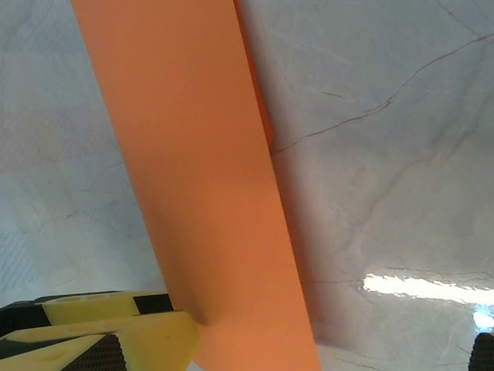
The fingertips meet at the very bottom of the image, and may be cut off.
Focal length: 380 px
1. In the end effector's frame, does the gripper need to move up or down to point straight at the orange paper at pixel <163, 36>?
Up.
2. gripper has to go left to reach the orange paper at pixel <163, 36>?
yes
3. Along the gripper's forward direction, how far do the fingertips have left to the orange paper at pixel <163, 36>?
Approximately 10.0 centimetres.
